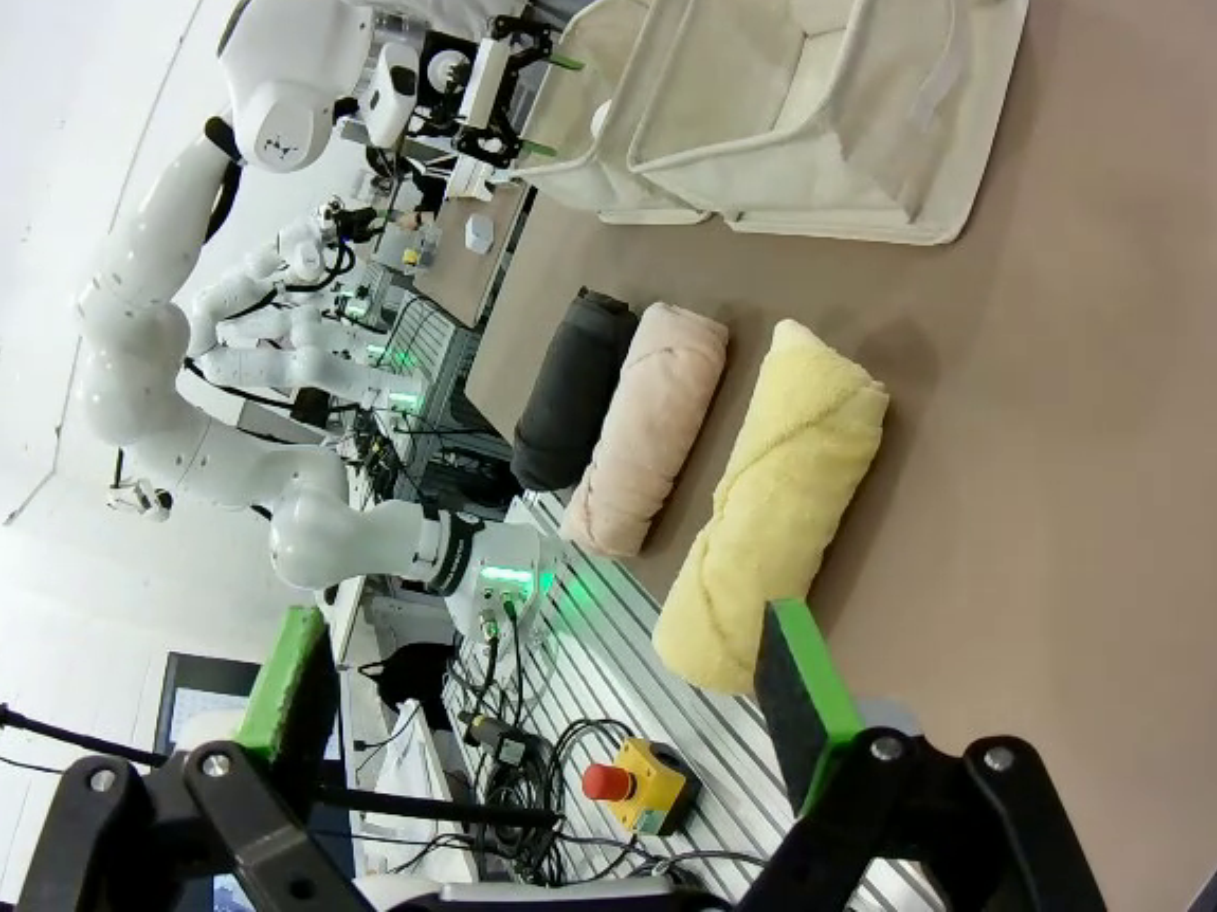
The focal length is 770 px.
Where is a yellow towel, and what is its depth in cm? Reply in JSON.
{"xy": [807, 441], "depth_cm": 42.7}
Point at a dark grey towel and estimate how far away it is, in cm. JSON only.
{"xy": [557, 430], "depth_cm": 76.1}
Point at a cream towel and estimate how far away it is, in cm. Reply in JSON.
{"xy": [676, 360], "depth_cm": 59.0}
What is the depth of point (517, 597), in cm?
110.4
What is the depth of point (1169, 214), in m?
0.296
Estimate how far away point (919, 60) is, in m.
0.380
